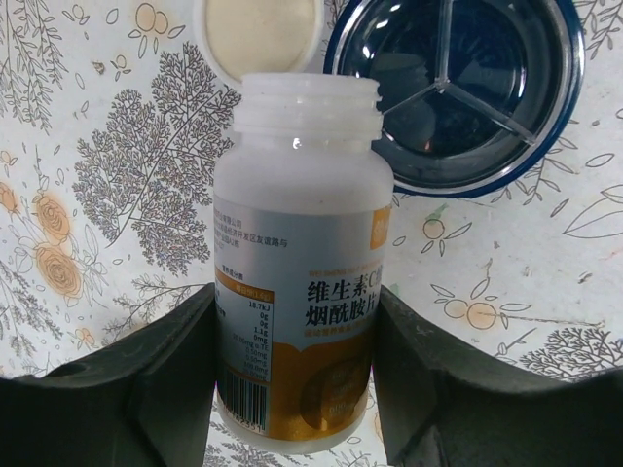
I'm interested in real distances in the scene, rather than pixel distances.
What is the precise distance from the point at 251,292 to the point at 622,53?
0.410 feet

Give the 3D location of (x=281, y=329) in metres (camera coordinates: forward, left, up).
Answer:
(0.106, 0.008, -0.024)

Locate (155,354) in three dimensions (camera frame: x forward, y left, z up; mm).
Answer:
(81, 31, -24)

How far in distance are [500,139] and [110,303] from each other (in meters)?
0.239

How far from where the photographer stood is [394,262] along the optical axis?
6.91 inches

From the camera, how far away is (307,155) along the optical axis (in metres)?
0.099

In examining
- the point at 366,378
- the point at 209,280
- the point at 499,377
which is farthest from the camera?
the point at 209,280

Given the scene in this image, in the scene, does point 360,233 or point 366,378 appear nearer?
point 360,233

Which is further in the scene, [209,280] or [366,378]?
[209,280]

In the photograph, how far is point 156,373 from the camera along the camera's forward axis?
0.076m

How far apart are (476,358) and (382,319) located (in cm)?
4.0

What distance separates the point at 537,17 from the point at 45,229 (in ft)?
0.898

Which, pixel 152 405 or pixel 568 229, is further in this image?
pixel 568 229

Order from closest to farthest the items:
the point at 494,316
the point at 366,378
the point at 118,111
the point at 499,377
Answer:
the point at 499,377
the point at 366,378
the point at 494,316
the point at 118,111

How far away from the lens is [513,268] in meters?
0.158

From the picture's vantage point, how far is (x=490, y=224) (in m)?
0.155

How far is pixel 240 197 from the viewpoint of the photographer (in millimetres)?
100

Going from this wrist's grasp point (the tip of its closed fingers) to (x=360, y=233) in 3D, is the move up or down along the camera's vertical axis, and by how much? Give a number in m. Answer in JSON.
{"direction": "up", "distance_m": 0.020}

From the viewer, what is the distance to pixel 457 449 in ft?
0.213

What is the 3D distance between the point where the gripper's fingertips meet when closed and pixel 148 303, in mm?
136

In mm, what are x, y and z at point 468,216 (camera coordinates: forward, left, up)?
(157, -58, 6)

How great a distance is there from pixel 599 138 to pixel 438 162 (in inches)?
1.90

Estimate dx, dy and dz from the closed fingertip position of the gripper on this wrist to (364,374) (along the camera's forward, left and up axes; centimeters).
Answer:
(-2.7, -2.1, -2.1)

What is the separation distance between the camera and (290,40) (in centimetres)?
15.4

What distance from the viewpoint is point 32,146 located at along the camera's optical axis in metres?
0.229

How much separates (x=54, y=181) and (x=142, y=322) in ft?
0.319

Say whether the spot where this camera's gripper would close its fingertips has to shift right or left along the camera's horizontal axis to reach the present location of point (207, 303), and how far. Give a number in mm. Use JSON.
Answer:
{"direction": "left", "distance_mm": 24}
